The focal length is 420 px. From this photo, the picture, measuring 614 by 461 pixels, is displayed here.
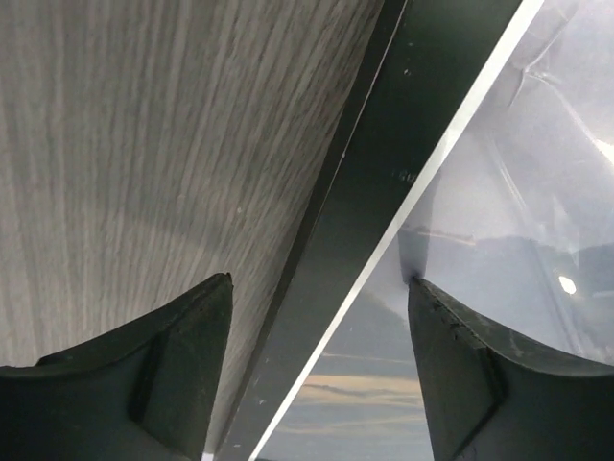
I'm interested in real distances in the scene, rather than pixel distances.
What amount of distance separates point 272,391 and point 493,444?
176 millimetres

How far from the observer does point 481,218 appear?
13.1 centimetres

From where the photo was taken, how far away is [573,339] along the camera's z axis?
182 mm

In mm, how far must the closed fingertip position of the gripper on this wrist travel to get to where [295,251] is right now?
14

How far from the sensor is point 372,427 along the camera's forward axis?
273 millimetres

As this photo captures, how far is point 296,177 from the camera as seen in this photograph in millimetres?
130

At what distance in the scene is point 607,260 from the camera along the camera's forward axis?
0.14 metres

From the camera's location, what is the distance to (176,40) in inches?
4.00

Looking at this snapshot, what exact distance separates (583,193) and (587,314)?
75 millimetres

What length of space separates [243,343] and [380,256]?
94 millimetres

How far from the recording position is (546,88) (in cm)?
9.7

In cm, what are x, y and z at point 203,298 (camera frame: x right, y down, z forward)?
(-2.9, 1.9, 11.7)

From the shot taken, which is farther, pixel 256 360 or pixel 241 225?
pixel 256 360

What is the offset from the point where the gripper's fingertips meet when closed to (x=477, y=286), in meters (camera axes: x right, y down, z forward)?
(0.062, 0.003, 0.008)

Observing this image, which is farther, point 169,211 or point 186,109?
point 169,211

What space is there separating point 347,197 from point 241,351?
0.395 ft

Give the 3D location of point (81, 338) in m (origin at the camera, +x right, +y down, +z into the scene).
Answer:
(-0.112, 0.054, 0.210)

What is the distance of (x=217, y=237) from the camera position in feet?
0.50

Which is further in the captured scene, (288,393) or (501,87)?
(288,393)

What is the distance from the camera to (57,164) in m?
0.13

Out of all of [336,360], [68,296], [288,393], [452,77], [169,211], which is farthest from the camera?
[288,393]

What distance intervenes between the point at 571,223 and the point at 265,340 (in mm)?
134

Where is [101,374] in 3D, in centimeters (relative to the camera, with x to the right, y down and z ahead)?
(-3.1, 2.2, 6.4)

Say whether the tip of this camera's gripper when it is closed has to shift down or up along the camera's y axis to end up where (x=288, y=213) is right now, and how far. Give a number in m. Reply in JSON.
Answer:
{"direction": "up", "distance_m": 0.024}

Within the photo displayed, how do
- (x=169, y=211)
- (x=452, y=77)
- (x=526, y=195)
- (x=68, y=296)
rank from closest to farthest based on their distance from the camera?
(x=452, y=77), (x=526, y=195), (x=169, y=211), (x=68, y=296)

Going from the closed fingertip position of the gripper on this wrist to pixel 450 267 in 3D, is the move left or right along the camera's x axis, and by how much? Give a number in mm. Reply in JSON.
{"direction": "right", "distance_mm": 48}
